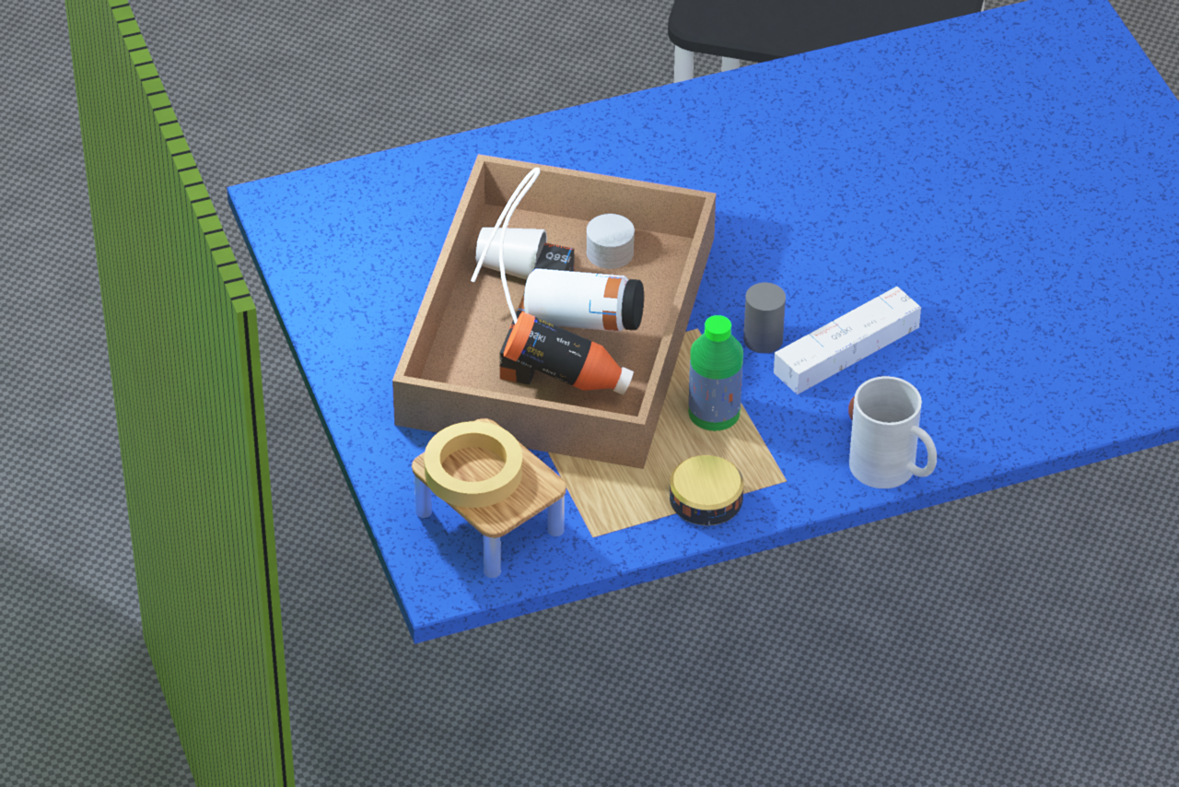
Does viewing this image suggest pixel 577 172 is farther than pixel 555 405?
Yes

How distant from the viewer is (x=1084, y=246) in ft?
15.005

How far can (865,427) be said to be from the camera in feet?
13.881

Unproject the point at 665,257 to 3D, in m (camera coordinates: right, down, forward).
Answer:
(0.093, -0.167, 4.549)

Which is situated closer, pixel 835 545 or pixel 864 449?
pixel 864 449

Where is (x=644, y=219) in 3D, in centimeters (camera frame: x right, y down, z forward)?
(6.8, -21.4, 457.0)

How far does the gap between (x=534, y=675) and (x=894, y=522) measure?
593 millimetres

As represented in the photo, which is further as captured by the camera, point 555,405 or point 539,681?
point 539,681

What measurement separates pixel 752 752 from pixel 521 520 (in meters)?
1.022

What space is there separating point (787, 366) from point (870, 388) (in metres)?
0.145

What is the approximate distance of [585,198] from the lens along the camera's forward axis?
14.985 ft

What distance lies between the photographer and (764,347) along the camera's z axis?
4434 millimetres

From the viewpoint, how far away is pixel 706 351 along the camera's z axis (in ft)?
14.027

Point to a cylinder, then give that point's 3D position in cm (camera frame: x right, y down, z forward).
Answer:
(610,240), at (2.5, -18.6, 451.5)

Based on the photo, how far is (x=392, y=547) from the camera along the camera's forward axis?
422.2 cm

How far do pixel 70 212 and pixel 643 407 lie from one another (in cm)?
178.3

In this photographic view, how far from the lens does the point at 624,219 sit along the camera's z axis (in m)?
4.541

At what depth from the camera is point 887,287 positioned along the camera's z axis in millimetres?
4522
